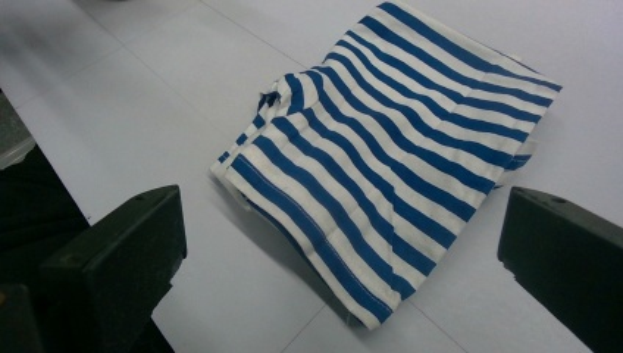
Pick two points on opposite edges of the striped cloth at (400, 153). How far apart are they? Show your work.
Actual size ≈ 14.2 cm
Opposite edges: (304, 71), (472, 214)
Apparent size = √((472 - 304)² + (214 - 71)²) = 221 px
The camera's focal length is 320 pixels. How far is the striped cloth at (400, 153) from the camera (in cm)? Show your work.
Depth = focal length · actual size / apparent size = 320 · 14.2 / 221 = 20.6 cm
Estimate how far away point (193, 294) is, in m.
0.187
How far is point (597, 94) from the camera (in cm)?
23.9
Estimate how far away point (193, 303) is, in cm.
18.4
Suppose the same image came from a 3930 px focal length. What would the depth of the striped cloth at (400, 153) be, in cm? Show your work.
Depth = focal length · actual size / apparent size = 3930 · 14.2 / 221 = 252.5 cm
